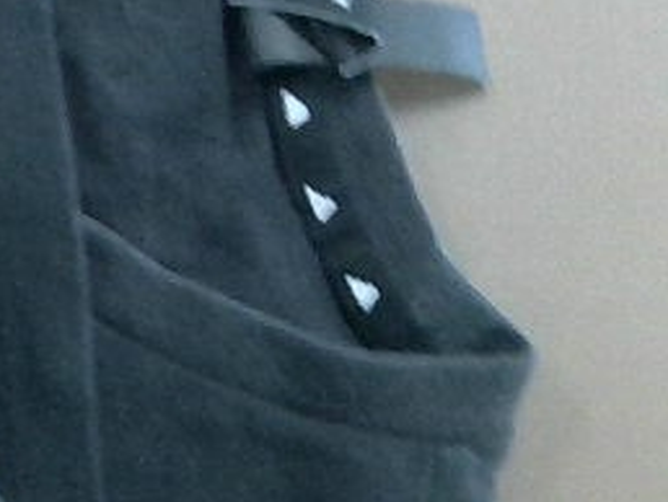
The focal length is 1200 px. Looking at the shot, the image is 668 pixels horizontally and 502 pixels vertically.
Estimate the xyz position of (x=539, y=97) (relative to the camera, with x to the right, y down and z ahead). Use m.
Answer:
(0.043, -0.033, 0.261)

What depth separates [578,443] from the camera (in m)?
0.26

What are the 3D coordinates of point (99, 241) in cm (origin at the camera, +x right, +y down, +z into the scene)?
(-4.3, -0.2, 21.5)

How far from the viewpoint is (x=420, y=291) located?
0.778ft

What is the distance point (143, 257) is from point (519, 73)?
9.3 cm

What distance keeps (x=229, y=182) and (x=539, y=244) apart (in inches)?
2.75

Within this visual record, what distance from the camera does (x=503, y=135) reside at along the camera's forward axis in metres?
0.26

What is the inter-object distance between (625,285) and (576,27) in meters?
0.06

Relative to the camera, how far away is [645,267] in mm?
267

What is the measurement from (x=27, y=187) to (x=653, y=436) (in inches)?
5.57

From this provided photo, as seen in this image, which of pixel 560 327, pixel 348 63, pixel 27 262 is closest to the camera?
pixel 27 262

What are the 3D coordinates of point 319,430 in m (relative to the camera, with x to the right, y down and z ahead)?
(-0.003, 0.033, 0.223)

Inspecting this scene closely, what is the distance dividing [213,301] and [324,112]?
0.04 m

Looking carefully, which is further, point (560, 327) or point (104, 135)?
point (560, 327)

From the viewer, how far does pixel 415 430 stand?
226 millimetres

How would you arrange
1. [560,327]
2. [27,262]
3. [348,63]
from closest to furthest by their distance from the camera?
[27,262]
[348,63]
[560,327]

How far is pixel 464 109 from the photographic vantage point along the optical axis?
10.01 inches

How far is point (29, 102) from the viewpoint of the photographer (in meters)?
0.21

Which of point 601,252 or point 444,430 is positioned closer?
point 444,430

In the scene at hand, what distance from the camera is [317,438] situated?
0.22m

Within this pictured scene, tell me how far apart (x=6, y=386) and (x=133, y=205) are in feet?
0.14

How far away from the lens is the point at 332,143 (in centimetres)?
23.4

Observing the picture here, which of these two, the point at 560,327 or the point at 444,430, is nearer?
the point at 444,430
